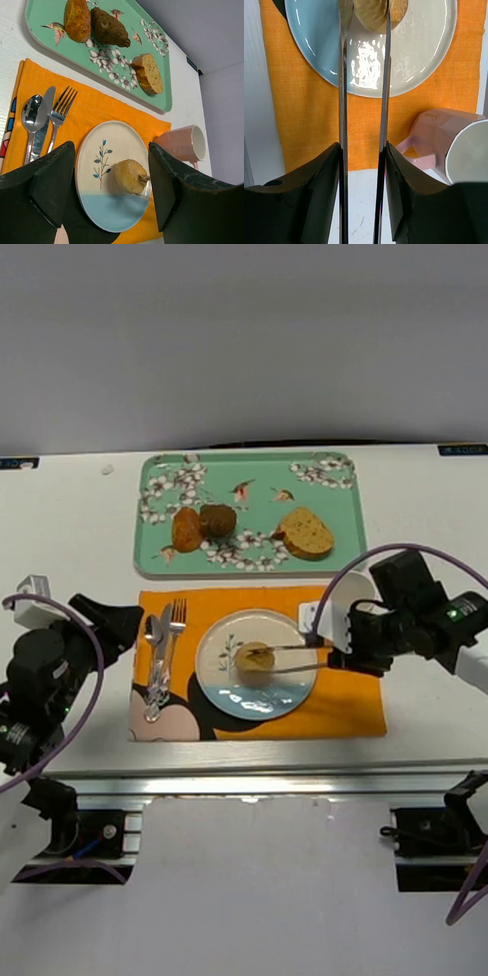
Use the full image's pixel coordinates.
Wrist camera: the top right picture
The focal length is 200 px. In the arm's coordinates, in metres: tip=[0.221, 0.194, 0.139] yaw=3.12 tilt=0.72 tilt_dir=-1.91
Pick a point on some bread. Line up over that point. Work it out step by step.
Bread: at (371, 13)
Going straight down, the gripper lands at: (343, 121)
Offset right in the picture ≈ 0.022 m
Offset up in the picture ≈ 0.113 m
Picture right, in the arm's axes = (cos(yaw), sin(yaw)) = (cos(3.12), sin(3.12)) = (-1.000, 0.022)
Picture up, in the arm's axes = (-sin(yaw), cos(yaw)) = (-0.022, -1.000)
Move = offset right × picture right + offset up × picture up = 0.022 × (-1.000, 0.022) + 0.113 × (-0.022, -1.000) = (-0.024, -0.113) m
Target = tip + move = (0.221, 0.194) + (-0.024, -0.113) = (0.197, 0.081) m
Distance to move = √((-0.024)² + (-0.113)²) = 0.116 m
Lined up before moving (within 0.02 m)? 0.116 ≥ 0.02, so no
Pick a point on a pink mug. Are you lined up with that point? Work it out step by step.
Pink mug: at (478, 152)
Going straight down, the gripper lands at: (343, 121)
Offset right in the picture ≈ 0.137 m
Offset up in the picture ≈ -0.027 m
Picture right, in the arm's axes = (cos(yaw), sin(yaw)) = (cos(3.12), sin(3.12)) = (-1.000, 0.022)
Picture up, in the arm's axes = (-sin(yaw), cos(yaw)) = (-0.022, -1.000)
Move = offset right × picture right + offset up × picture up = 0.137 × (-1.000, 0.022) + (-0.027) × (-0.022, -1.000) = (-0.136, 0.030) m
Target = tip + move = (0.221, 0.194) + (-0.136, 0.030) = (0.085, 0.224) m
Distance to move = √((-0.136)² + 0.030²) = 0.139 m
Lined up (within 0.02 m)? 0.139 ≥ 0.02, so no
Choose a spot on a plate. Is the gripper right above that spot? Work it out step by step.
Plate: at (412, 51)
Going straight down, the gripper lands at: (343, 121)
Offset right in the picture ≈ 0.092 m
Offset up in the picture ≈ 0.089 m
Picture right, in the arm's axes = (cos(yaw), sin(yaw)) = (cos(3.12), sin(3.12)) = (-1.000, 0.022)
Picture up, in the arm's axes = (-sin(yaw), cos(yaw)) = (-0.022, -1.000)
Move = offset right × picture right + offset up × picture up = 0.092 × (-1.000, 0.022) + 0.089 × (-0.022, -1.000) = (-0.094, -0.087) m
Target = tip + move = (0.221, 0.194) + (-0.094, -0.087) = (0.127, 0.107) m
Distance to move = √((-0.094)² + (-0.087)²) = 0.128 m
Lined up (within 0.02 m)? 0.128 ≥ 0.02, so no
